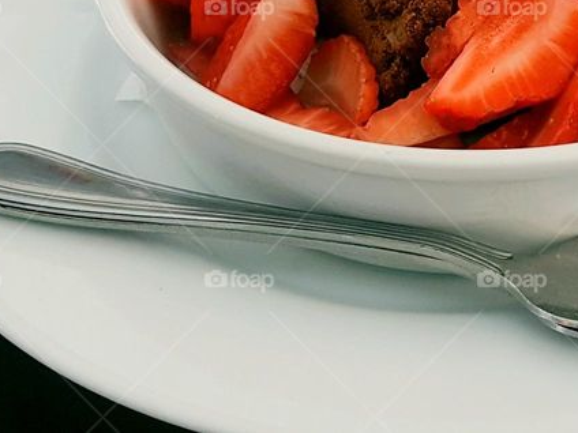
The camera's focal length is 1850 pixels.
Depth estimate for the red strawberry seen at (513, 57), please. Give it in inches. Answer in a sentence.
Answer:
The red strawberry seen at (513, 57) sits 14.0 in from the camera.
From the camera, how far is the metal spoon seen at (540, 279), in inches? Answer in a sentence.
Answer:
The depth at the metal spoon seen at (540, 279) is 13.1 in.
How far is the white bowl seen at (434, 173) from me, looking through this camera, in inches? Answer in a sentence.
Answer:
The distance from the camera to the white bowl seen at (434, 173) comes out to 12.9 in.
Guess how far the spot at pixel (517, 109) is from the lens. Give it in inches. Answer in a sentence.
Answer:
The spot at pixel (517, 109) has a depth from the camera of 14.3 in.
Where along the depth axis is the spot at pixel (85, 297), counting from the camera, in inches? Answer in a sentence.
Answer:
The depth at the spot at pixel (85, 297) is 13.0 in.
